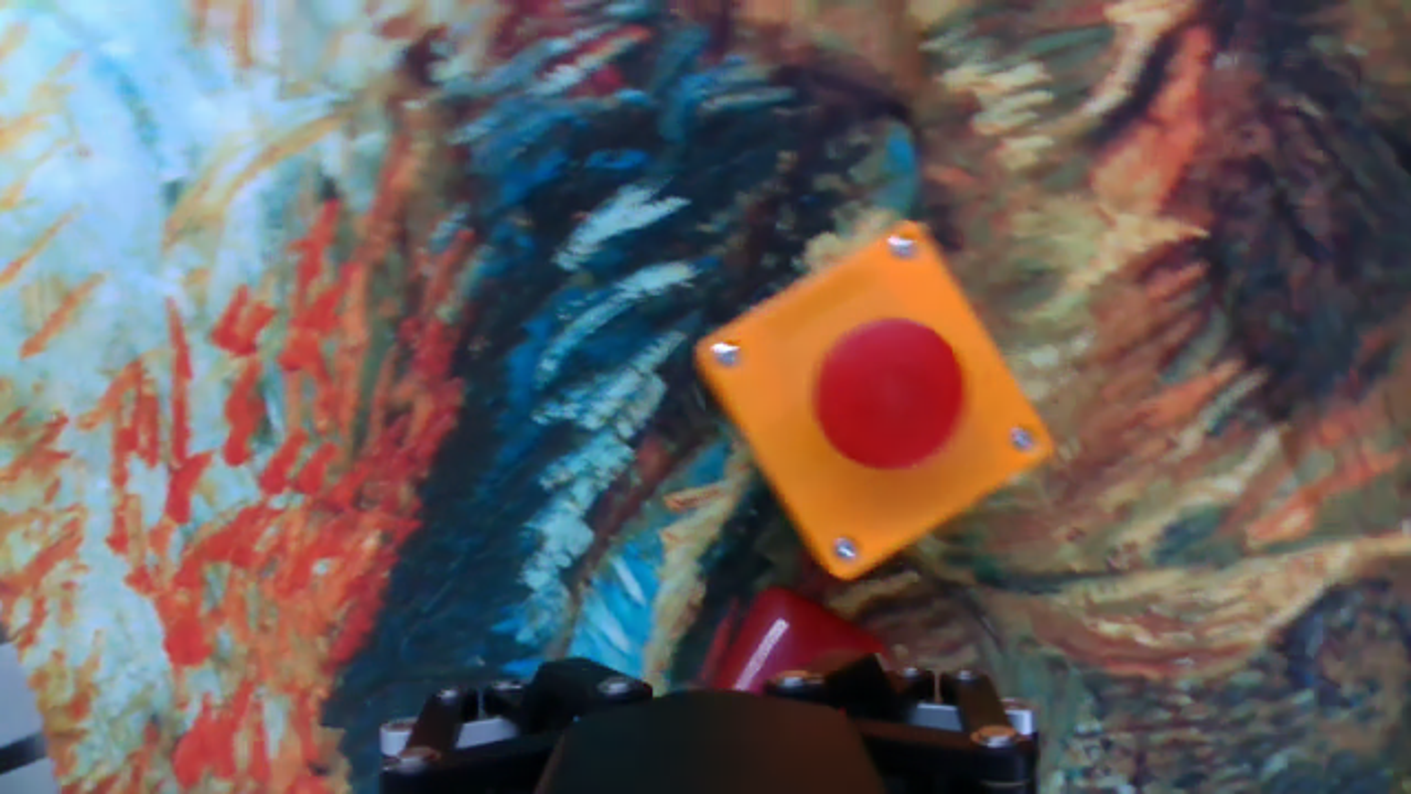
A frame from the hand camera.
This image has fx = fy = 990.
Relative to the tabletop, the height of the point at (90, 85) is 0 mm.
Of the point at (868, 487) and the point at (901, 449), the point at (901, 449) is higher.
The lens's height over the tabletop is 337 mm.
